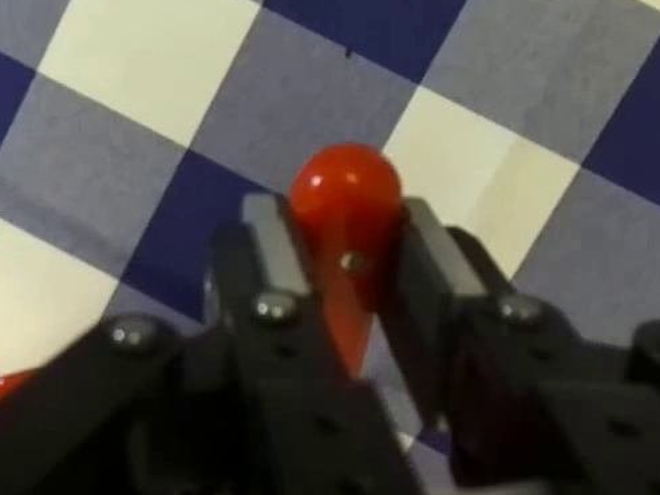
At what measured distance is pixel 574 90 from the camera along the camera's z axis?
0.840ft

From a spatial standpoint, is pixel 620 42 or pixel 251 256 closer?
pixel 251 256

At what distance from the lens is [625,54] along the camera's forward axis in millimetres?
254

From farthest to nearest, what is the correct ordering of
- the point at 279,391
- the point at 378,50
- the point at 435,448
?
1. the point at 378,50
2. the point at 435,448
3. the point at 279,391

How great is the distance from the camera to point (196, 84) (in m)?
0.252

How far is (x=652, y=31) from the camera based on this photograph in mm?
253

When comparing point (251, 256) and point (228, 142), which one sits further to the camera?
point (228, 142)

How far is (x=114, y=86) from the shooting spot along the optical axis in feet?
0.824

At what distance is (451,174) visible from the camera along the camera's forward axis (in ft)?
0.852

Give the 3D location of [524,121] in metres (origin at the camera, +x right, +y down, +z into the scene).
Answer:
(0.048, -0.032, 0.257)

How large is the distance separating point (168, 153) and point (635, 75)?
0.118m

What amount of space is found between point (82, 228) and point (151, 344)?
0.494ft

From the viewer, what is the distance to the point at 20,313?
0.265 meters

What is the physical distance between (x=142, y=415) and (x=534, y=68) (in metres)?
0.173

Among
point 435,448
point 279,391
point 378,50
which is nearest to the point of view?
point 279,391

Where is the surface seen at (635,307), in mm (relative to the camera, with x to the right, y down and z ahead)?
(75, 14, 269)

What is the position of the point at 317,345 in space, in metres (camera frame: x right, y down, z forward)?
(-0.002, 0.012, 0.123)

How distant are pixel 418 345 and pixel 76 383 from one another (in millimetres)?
55

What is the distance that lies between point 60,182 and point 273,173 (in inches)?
2.26

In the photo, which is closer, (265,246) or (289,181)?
(265,246)

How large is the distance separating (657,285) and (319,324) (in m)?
0.162

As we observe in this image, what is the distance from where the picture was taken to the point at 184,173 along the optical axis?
0.844ft

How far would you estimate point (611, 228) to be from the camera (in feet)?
0.868
